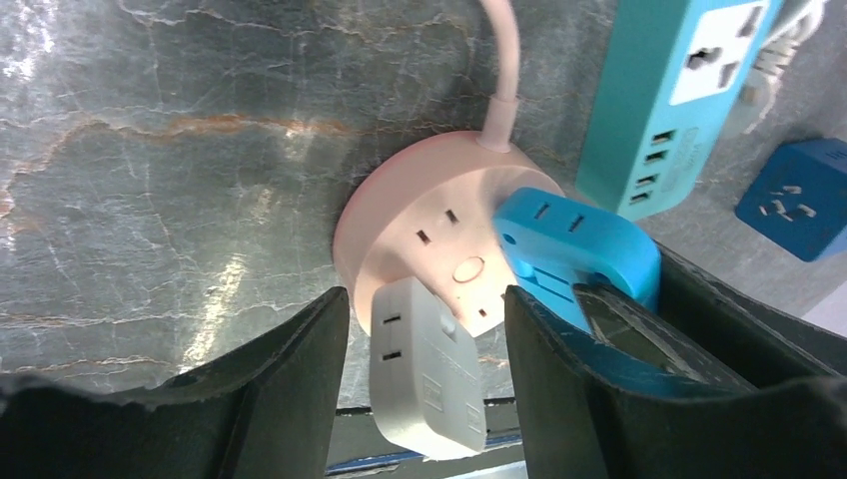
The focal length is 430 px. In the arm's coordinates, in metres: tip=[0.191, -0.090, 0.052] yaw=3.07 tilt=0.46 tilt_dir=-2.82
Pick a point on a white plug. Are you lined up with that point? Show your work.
White plug: pixel (424, 369)
Going straight down, the gripper lands at: (411, 273)
Gap right in the image ≈ -0.008 m (measured in the arm's xy plane; from this camera angle, the point appears right of the landing spot)
Gap up in the image ≈ -0.015 m
Image right, in the arm's axes = (cos(yaw), sin(yaw)) = (cos(3.07), sin(3.07)) = (-0.997, 0.072)
Image up, in the arm's axes = (-sin(yaw), cos(yaw)) = (-0.072, -0.997)
Move = gap right · image right + gap up · image up = -0.008 · (-0.997, 0.072) + (-0.015) · (-0.072, -0.997) = (0.009, 0.014) m
Target = tip + move = (0.191, -0.090) + (0.009, 0.014) = (0.200, -0.076) m
Length of the move = √(0.009² + 0.014²) = 0.017 m
Lined up (within 0.02 m)? 0.017 < 0.02, so yes
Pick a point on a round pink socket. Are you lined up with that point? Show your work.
Round pink socket: pixel (420, 200)
Going straight down, the gripper lands at: (411, 273)
Gap right in the image ≈ 0.007 m
Gap up in the image ≈ 0.026 m
Image right, in the arm's axes = (cos(yaw), sin(yaw)) = (cos(3.07), sin(3.07)) = (-0.997, 0.072)
Image up, in the arm's axes = (-sin(yaw), cos(yaw)) = (-0.072, -0.997)
Move = gap right · image right + gap up · image up = 0.007 · (-0.997, 0.072) + 0.026 · (-0.072, -0.997) = (-0.009, -0.025) m
Target = tip + move = (0.191, -0.090) + (-0.009, -0.025) = (0.182, -0.115) m
Length of the move = √((-0.009)² + (-0.025)²) = 0.027 m
Lined up (within 0.02 m)? 0.027 ≥ 0.02, so no
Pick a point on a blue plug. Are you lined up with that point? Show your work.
Blue plug: pixel (568, 244)
Going straight down, the gripper lands at: (411, 273)
Gap right in the image ≈ 0.039 m
Gap up in the image ≈ 0.024 m
Image right, in the arm's axes = (cos(yaw), sin(yaw)) = (cos(3.07), sin(3.07)) = (-0.997, 0.072)
Image up, in the arm's axes = (-sin(yaw), cos(yaw)) = (-0.072, -0.997)
Move = gap right · image right + gap up · image up = 0.039 · (-0.997, 0.072) + 0.024 · (-0.072, -0.997) = (-0.041, -0.021) m
Target = tip + move = (0.191, -0.090) + (-0.041, -0.021) = (0.150, -0.111) m
Length of the move = √((-0.041)² + (-0.021)²) = 0.046 m
Lined up (within 0.02 m)? 0.046 ≥ 0.02, so no
